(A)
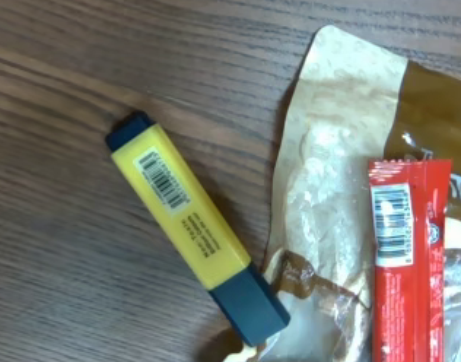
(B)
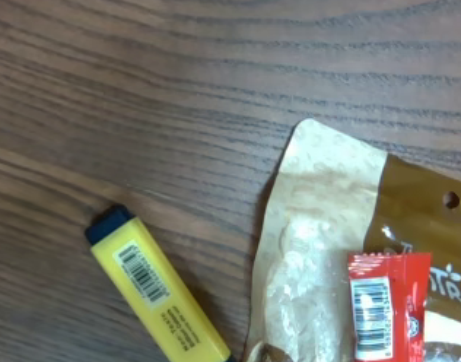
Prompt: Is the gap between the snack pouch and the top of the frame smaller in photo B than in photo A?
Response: no

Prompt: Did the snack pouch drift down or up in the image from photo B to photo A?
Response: up

